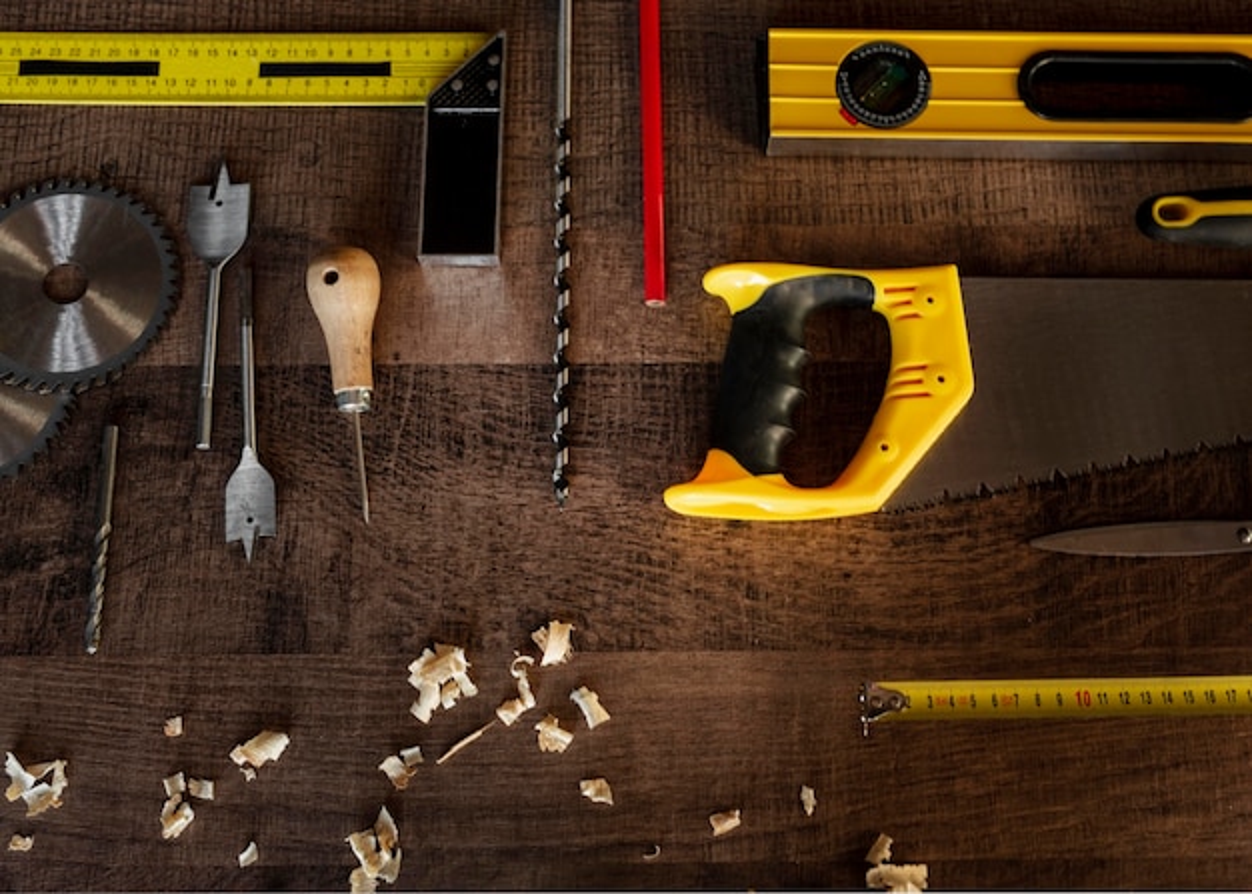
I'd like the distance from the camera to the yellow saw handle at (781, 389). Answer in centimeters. 75.3cm.
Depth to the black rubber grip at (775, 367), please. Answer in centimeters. 75.4cm.
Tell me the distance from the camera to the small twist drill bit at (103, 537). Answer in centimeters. 76.9cm.
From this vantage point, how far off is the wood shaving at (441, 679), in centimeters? 75.2cm.
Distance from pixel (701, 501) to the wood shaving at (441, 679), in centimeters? 14.4cm.
